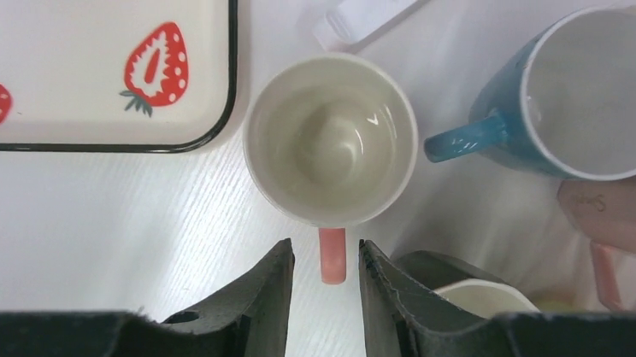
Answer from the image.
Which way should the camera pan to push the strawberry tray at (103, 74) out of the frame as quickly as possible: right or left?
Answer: right
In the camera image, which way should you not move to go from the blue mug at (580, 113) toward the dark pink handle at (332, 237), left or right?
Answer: right
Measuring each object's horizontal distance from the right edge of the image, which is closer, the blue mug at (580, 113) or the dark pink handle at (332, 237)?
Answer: the blue mug
